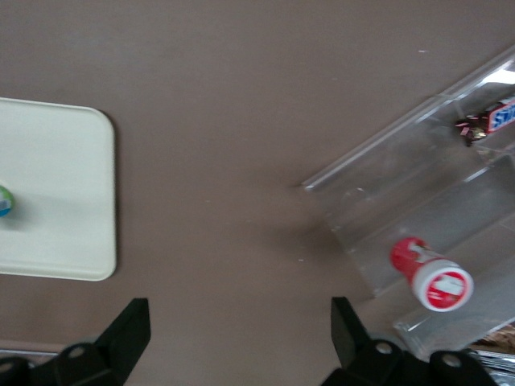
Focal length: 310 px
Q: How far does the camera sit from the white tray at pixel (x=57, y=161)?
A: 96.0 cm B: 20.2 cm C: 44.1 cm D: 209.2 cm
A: C
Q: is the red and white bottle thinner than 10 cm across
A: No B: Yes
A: B
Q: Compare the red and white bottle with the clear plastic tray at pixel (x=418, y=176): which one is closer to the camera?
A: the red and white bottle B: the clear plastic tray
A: A
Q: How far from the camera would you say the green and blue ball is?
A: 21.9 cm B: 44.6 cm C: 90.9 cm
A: B
